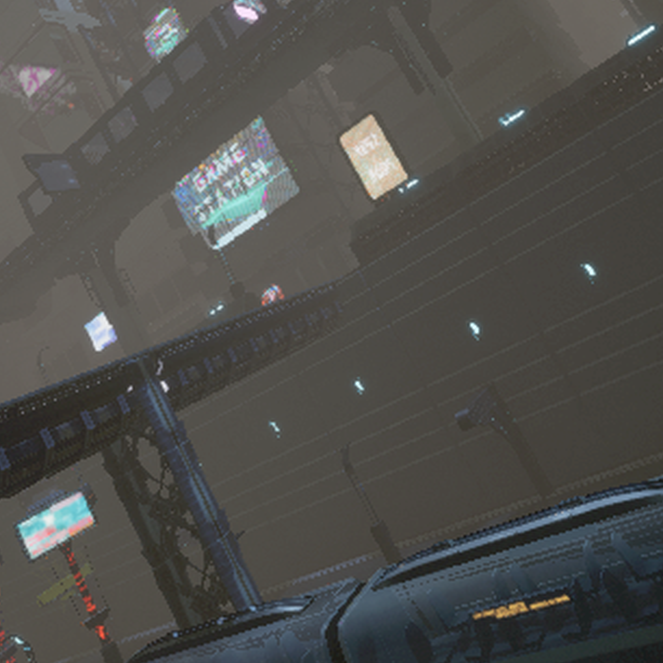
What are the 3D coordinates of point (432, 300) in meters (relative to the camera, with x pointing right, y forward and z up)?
(4.50, 31.07, 1.56)

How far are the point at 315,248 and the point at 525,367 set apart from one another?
19.8 m

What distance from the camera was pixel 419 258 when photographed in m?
30.9

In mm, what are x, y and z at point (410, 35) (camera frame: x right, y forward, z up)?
(3808, 31135, 14127)

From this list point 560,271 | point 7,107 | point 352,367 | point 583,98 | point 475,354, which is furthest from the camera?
point 7,107

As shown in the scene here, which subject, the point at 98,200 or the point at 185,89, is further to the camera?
the point at 98,200

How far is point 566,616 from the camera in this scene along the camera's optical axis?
544 inches

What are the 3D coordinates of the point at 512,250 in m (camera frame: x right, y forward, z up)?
(7.50, 28.49, 3.47)

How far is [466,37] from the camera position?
37.2 meters

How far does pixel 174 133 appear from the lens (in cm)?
3659

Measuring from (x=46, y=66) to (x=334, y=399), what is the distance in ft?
152

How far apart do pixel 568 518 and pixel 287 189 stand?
35.7m

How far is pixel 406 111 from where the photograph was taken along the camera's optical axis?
4033 cm

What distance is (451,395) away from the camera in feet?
104

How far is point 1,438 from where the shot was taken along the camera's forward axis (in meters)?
18.2

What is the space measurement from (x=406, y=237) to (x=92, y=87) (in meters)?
43.3

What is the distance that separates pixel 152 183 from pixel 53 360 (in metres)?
33.7

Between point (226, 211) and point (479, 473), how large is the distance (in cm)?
2576

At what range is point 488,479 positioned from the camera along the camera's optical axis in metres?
32.0

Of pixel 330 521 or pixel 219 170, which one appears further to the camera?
pixel 219 170

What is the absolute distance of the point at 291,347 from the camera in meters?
30.0

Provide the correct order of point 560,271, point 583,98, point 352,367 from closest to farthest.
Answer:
point 583,98 → point 560,271 → point 352,367

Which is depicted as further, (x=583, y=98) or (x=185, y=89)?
(x=185, y=89)
